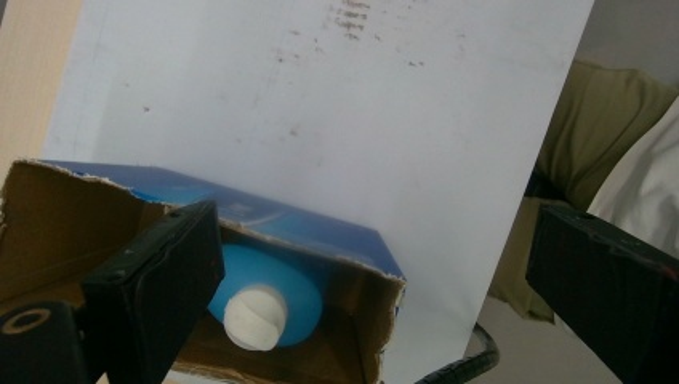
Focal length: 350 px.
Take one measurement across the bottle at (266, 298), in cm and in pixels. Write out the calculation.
Physical size ≈ 5.4 cm
Edge pixels: (254, 349), (277, 259)
Apparent size = sqrt((277 - 254)^2 + (349 - 259)^2) = 93 px
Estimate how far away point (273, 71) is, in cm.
36.2
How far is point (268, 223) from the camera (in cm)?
24.1
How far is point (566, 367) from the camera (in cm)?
105.3
